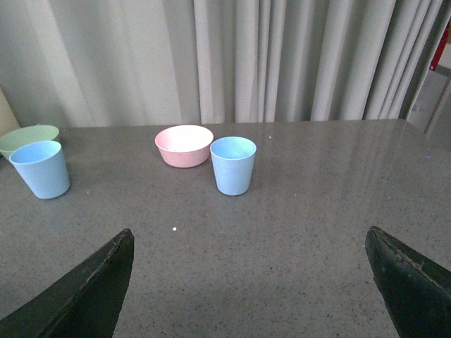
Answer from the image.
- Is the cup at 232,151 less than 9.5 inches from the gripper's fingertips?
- No.
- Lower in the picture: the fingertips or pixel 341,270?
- Pixel 341,270.
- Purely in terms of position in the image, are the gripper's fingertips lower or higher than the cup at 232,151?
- Lower.
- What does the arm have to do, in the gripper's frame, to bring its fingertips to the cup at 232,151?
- 0.1 inches right, 6.0 inches down, 15.0 inches forward.
